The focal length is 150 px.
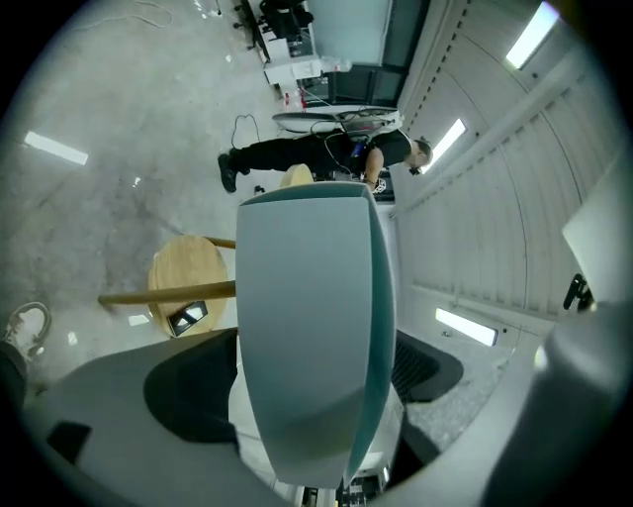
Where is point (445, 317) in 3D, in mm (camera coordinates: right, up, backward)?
(2005, -985, -1814)

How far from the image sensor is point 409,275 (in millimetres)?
3550

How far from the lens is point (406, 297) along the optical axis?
3.74 meters

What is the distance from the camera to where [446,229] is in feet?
7.28

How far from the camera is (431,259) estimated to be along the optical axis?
271.9cm

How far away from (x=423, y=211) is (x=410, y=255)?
124.4cm

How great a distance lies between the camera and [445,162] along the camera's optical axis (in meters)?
1.94

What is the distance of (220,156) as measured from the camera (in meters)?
0.96

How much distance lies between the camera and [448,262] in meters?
2.21

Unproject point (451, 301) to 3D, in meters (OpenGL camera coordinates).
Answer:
(2.325, -0.818, -2.017)

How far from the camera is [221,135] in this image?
951 millimetres

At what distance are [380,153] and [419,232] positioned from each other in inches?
121.48

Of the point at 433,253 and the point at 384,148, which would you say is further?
the point at 433,253

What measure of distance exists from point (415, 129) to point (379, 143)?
11.009ft

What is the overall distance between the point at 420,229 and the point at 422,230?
3.03 inches

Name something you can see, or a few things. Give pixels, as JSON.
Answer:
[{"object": "folder", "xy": [307, 327]}]

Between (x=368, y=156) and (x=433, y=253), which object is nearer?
(x=368, y=156)
